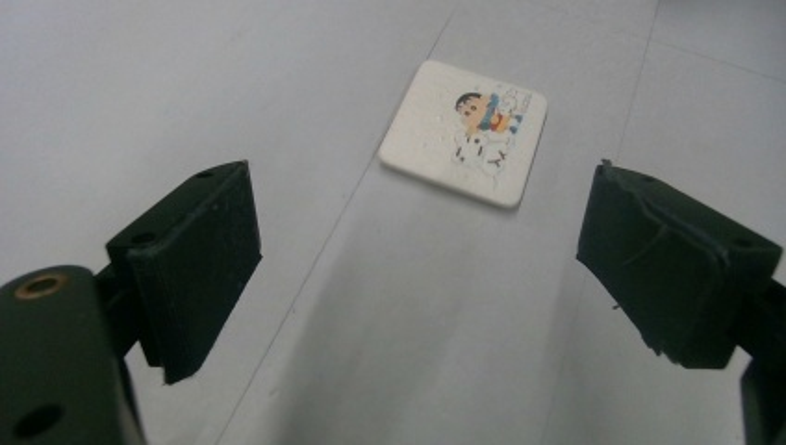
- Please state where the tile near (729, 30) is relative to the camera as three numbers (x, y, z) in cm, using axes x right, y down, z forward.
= 16.4, -9.4, 19.5
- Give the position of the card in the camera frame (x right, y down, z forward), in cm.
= 2.8, -3.5, 16.6
